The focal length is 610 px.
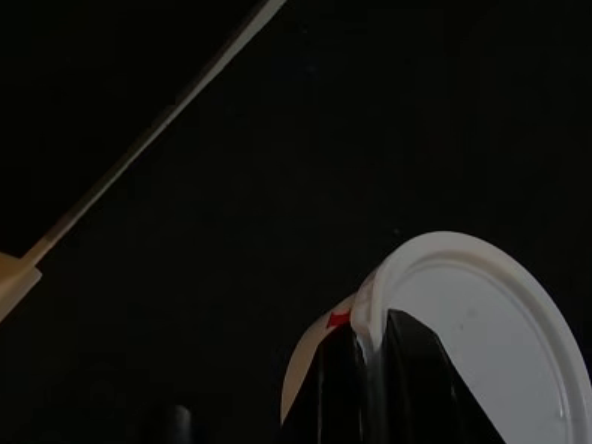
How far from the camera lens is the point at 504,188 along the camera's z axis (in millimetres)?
709

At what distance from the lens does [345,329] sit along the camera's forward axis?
3.94 inches

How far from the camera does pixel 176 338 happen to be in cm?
67.2

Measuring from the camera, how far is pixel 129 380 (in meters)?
0.664

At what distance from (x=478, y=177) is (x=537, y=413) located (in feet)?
1.992

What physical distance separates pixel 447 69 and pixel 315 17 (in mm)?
176

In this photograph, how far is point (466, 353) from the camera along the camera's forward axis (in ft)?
0.427

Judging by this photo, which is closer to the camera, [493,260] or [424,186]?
[493,260]

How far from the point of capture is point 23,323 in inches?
27.08

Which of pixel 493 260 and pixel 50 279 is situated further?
pixel 50 279

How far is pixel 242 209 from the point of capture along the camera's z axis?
2.302 ft

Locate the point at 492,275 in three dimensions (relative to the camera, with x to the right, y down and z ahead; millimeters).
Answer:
(46, 12, 139)

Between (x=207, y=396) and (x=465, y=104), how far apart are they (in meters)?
0.453

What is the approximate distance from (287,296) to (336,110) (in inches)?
9.03

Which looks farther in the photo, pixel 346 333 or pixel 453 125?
pixel 453 125

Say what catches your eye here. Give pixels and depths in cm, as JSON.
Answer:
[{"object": "round white-lidded container", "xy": [514, 390], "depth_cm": 13.3}]

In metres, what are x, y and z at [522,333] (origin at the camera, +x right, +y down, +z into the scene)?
(0.053, 0.026, 0.139)

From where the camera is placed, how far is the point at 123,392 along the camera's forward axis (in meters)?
0.662
